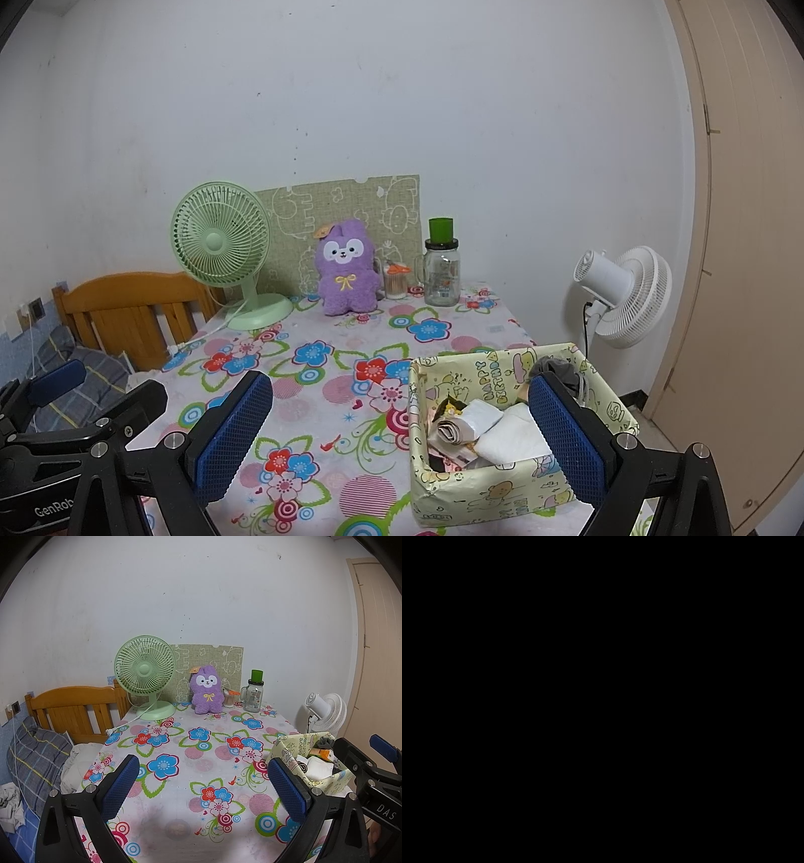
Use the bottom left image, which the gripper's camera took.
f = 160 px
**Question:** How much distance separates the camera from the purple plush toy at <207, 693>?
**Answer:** Somewhere near 63.8 centimetres.

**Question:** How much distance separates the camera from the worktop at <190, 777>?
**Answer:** Somewhere near 34.2 centimetres.

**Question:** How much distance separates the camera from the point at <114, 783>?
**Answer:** Somewhere near 7.2 centimetres.

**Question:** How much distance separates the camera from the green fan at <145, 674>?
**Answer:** Somewhere near 47.4 centimetres.

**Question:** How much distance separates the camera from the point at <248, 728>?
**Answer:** Somewhere near 55.3 centimetres.

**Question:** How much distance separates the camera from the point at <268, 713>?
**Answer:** Somewhere near 67.3 centimetres.

